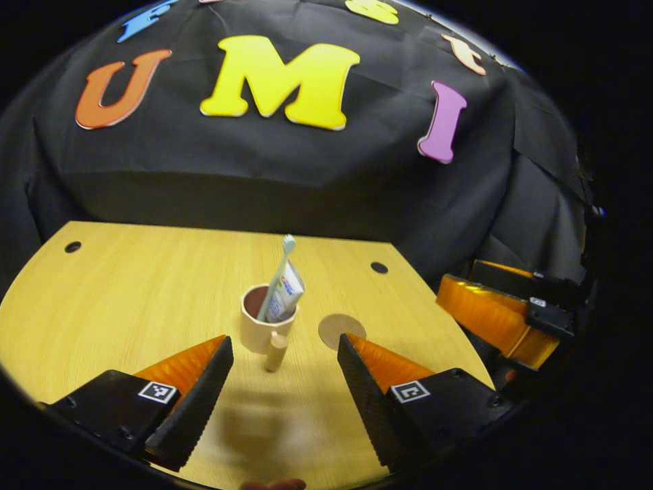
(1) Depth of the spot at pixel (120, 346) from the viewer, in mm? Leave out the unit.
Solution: 186
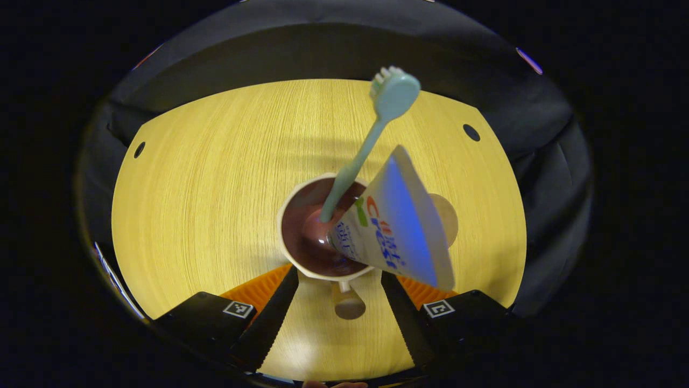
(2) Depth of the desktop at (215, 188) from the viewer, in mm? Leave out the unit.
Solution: 231
